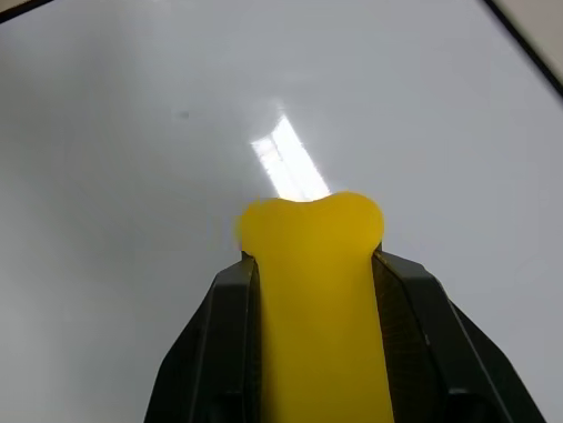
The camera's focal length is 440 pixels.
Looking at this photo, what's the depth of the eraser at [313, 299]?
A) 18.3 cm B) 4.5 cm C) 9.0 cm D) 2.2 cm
C
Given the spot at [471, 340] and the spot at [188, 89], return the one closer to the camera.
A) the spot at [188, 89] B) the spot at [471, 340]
B
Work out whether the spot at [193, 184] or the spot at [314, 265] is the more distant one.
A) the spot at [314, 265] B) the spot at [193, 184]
B
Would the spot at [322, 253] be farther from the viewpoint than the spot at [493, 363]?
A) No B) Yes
B
